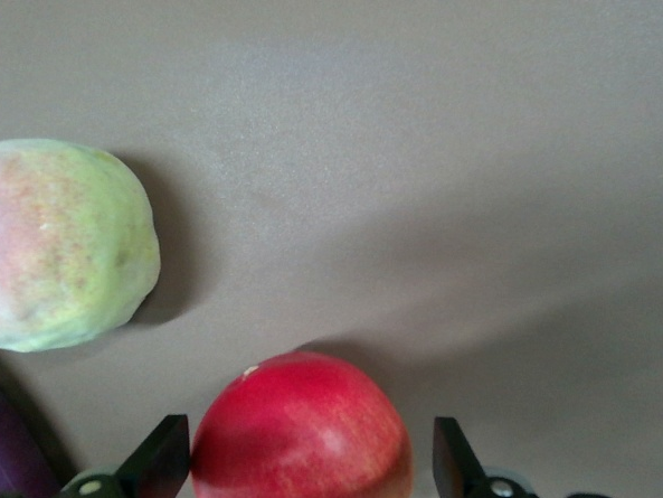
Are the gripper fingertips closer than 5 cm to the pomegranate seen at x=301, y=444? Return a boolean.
True

